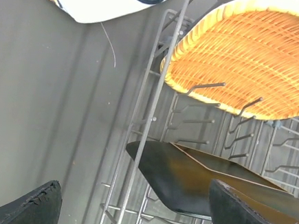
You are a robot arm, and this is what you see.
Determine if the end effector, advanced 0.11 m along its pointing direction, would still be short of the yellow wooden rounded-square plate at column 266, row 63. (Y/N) Y
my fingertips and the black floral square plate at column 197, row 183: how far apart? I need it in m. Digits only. 0.082
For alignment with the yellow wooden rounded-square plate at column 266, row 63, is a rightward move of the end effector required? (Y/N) Y
